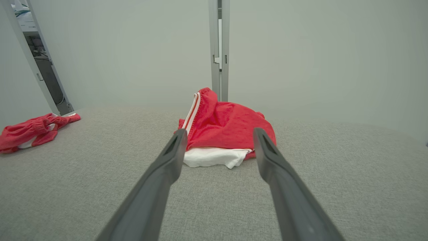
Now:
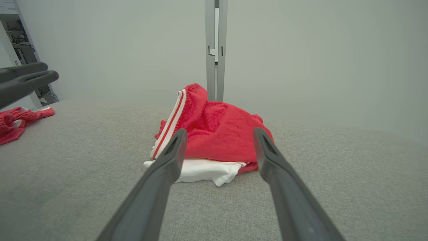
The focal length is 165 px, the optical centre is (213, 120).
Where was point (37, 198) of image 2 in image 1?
[82, 183]
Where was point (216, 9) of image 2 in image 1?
[220, 20]
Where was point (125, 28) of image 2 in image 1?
[137, 42]
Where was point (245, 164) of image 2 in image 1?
[251, 150]
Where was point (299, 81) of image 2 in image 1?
[298, 83]
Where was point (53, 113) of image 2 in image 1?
[80, 118]
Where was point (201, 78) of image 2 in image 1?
[207, 83]
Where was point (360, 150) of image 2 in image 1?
[351, 139]
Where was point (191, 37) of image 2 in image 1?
[197, 47]
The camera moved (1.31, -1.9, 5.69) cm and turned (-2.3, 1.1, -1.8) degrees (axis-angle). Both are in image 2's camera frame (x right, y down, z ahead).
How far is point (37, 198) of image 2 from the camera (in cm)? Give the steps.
In image 1: (82, 183)
Lens distortion: too large to triangulate
Depth: about 21.4 cm
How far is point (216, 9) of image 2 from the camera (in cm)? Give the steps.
In image 1: (220, 20)
Lens distortion: small
Corrected for the turn = (220, 20) rotated by (2.3, -1.1, 1.8) degrees = (220, 11)
Disparity in x = 220 - 216 = 4 px, too small to triangulate
Depth: about 60.6 cm
